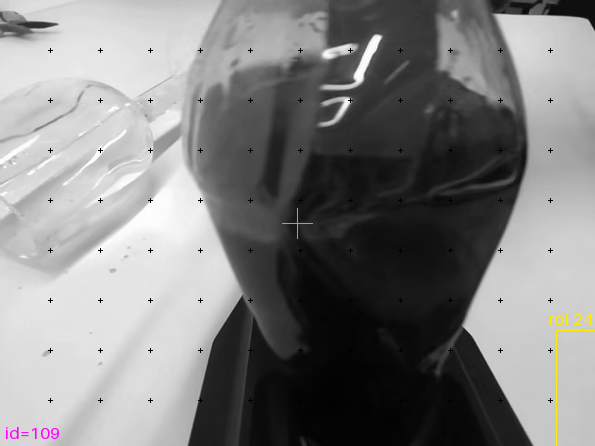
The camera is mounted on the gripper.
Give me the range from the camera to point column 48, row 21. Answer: 50.8 centimeters
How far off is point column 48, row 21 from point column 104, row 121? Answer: 47.1 centimeters
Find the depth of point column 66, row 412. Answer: 12.7 centimeters
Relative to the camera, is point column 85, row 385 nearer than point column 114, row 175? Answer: yes
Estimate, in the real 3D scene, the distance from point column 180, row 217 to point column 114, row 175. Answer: 4.0 centimeters
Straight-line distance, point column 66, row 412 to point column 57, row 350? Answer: 2.7 centimeters
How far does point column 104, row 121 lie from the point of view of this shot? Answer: 18.5 centimeters
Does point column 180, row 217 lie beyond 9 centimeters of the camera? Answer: yes
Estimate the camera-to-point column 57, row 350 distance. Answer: 14.3 centimeters
